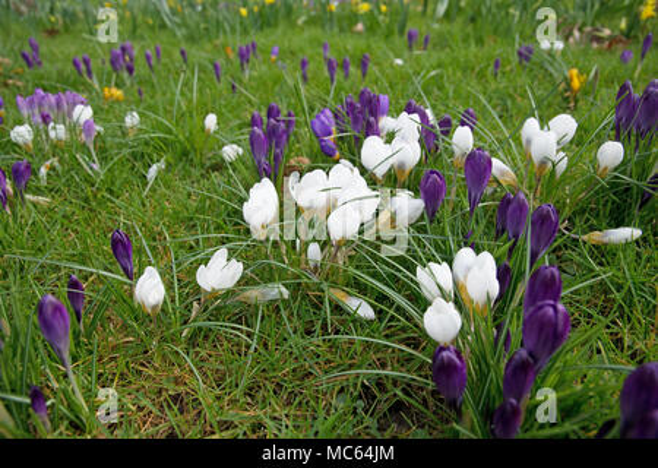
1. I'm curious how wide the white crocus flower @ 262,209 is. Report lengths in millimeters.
Around 27mm
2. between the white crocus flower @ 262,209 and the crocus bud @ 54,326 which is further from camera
The white crocus flower
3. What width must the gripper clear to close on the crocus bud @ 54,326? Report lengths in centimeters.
Around 1.7cm
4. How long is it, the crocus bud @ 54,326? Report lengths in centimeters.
Around 4.5cm
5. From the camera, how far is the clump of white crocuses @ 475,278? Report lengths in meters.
Around 0.444m
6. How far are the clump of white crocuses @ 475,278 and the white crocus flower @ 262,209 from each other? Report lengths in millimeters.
Around 172mm
